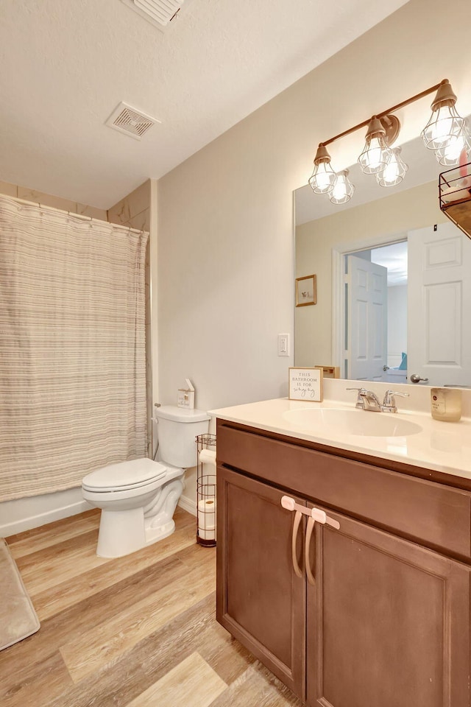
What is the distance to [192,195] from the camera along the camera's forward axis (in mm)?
2225

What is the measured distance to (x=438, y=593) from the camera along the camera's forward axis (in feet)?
2.27

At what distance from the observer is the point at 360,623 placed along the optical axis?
2.68 feet

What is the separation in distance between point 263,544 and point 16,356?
1817mm

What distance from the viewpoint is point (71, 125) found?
6.23 feet

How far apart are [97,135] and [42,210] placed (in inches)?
22.3

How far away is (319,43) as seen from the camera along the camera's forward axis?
141cm

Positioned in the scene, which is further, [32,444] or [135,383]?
[135,383]

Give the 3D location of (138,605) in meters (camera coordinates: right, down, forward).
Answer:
(-0.42, 1.10, 1.46)

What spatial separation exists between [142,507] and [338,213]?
184cm

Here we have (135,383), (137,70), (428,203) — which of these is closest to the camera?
(428,203)

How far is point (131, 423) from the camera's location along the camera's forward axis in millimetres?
2488

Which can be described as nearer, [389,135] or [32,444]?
[389,135]

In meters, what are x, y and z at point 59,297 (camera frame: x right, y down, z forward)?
(-1.15, -0.36, 2.20)

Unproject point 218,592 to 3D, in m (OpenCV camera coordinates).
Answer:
(-0.06, 0.88, 1.24)

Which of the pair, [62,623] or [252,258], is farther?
[252,258]

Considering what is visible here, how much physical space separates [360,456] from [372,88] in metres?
1.42

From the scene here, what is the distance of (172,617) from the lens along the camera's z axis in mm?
1387

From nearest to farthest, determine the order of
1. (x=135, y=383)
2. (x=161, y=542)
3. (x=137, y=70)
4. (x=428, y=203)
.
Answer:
1. (x=428, y=203)
2. (x=137, y=70)
3. (x=161, y=542)
4. (x=135, y=383)

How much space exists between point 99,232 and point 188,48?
1279mm

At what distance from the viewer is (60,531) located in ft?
6.86

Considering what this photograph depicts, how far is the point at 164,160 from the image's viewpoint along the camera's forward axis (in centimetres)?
226

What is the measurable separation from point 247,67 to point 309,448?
5.49ft
